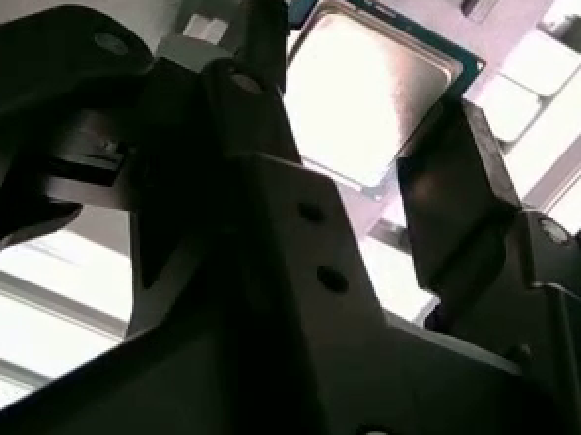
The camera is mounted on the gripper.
- pixel (38, 272) distance to camera (centimetres): 25.6
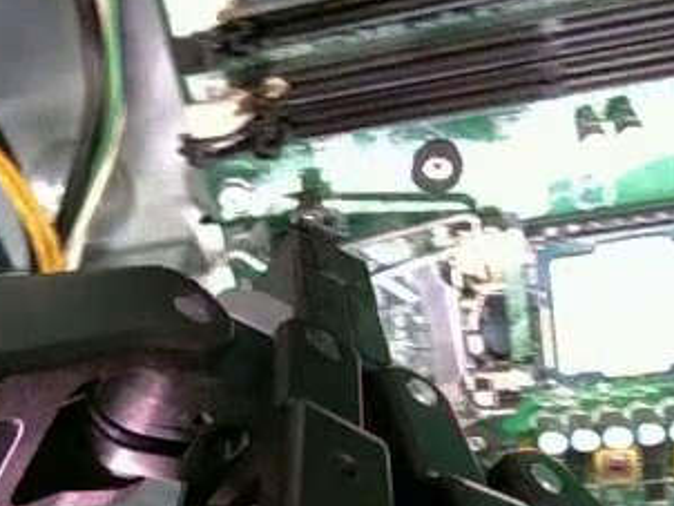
- pixel (623, 460) distance to camera (centimetres): 21.6
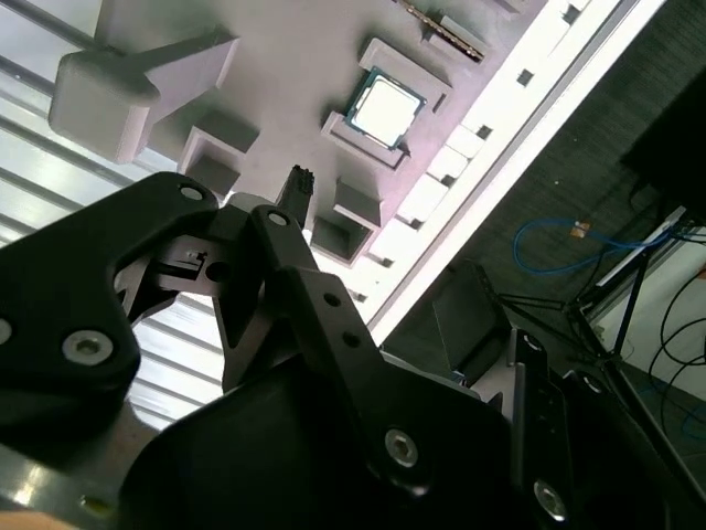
- pixel (171, 360) distance to camera (centimetres): 41.0
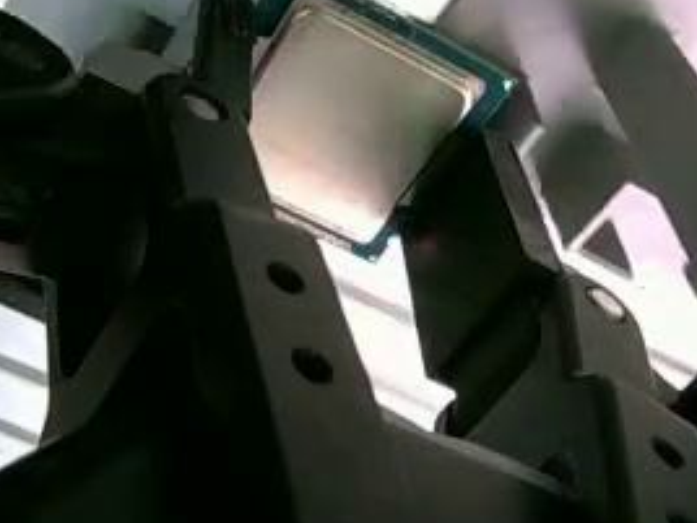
- pixel (638, 50) distance to camera (centimetres): 38.1
